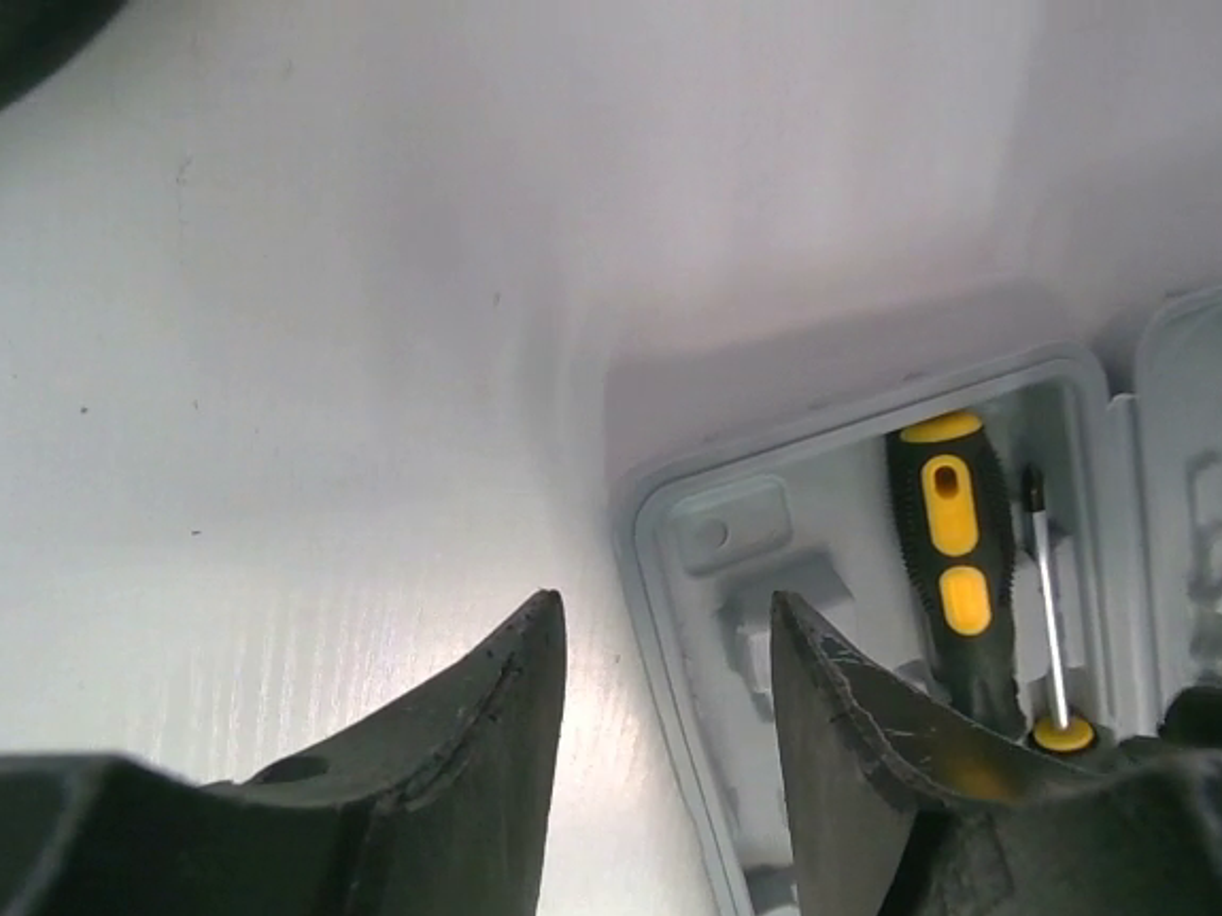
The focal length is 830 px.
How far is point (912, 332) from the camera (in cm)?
19.9
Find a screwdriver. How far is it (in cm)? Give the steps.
Location: (948, 487)
Endpoints: (917, 589), (1012, 569)
Size in pixels = √((1012 - 917)² + (589 - 569)²) = 97 px
Real size ≈ 2.2 cm
Distance from the camera = focal length · real size / size in pixels = 830 · 2.2 / 97 = 18.8 cm
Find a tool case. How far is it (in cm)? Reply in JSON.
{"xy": [1197, 483], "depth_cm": 22.5}
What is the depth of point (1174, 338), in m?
0.21
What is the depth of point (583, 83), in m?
0.17
